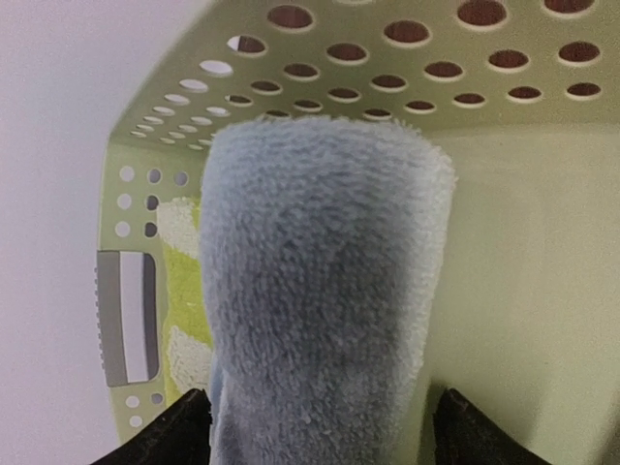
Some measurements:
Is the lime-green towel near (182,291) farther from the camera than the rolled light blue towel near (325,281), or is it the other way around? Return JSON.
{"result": "lime-green towel"}
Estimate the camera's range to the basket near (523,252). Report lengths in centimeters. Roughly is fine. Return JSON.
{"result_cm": 8}
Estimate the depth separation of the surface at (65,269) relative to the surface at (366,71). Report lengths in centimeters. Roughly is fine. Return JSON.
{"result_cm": 11}
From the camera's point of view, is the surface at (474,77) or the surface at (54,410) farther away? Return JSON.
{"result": "surface at (54,410)"}
